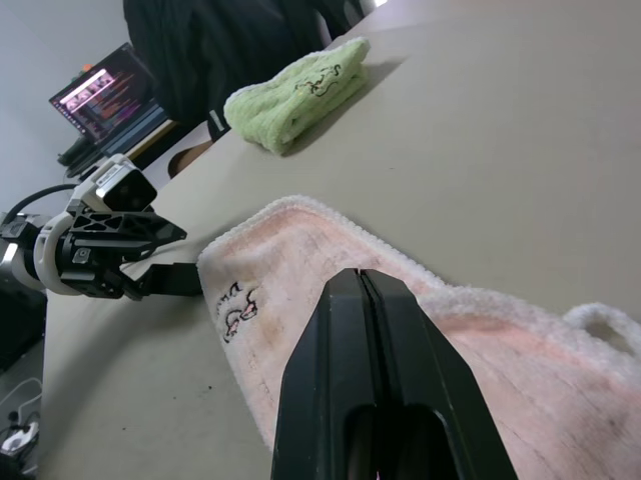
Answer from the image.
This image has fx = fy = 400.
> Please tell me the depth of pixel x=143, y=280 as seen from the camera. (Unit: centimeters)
It's roughly 32.8 centimetres from the lens.
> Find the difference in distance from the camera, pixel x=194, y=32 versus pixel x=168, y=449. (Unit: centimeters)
Roughly 59.7 centimetres farther from the camera.
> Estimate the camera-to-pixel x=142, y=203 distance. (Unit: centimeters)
Pixel x=142, y=203 sits about 34.3 centimetres away.
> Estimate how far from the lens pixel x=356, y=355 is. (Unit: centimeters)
It's 6.4 centimetres away.
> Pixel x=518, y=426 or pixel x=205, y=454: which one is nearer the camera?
It's pixel x=518, y=426.
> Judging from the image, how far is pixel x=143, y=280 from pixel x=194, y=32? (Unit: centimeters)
Estimated: 68.3 centimetres.
